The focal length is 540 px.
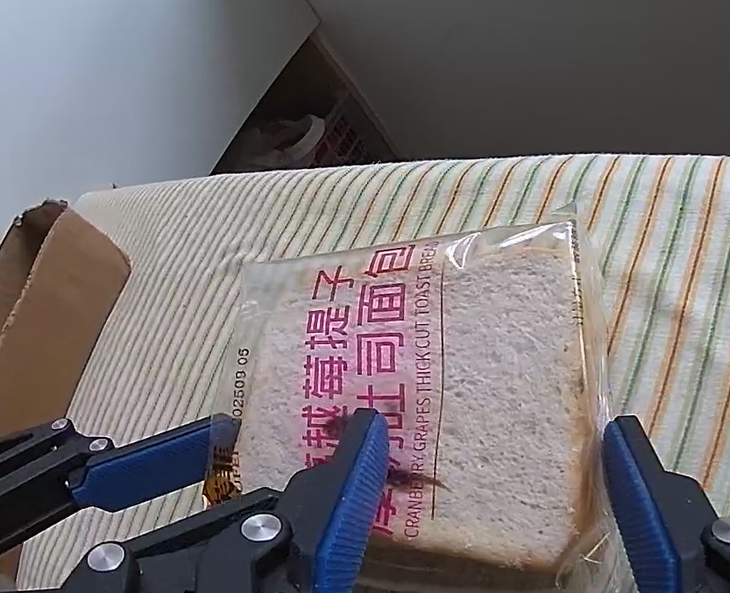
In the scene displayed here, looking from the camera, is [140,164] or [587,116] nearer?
[140,164]

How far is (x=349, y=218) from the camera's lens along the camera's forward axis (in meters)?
0.232

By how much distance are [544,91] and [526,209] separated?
561 mm

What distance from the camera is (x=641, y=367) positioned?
0.134m

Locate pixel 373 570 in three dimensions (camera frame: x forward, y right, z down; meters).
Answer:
(0.123, -0.001, 0.068)

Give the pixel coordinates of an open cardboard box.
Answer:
[21,331]

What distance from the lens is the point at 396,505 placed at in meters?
0.115

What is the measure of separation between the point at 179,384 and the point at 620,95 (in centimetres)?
61.0

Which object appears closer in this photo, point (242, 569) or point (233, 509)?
point (242, 569)

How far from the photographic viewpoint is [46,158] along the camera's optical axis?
1.609 feet

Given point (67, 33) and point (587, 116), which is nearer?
point (67, 33)

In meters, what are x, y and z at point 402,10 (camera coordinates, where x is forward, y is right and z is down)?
(0.644, 0.034, -0.376)

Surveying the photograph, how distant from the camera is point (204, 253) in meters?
0.288

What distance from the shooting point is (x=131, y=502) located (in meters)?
0.149

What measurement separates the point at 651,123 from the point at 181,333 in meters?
0.624

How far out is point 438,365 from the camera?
0.403 feet

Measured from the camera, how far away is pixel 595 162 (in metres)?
0.177

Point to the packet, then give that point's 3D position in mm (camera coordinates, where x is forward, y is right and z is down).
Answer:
(470, 383), at (118, 23, 19)

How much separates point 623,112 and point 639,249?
57.5cm
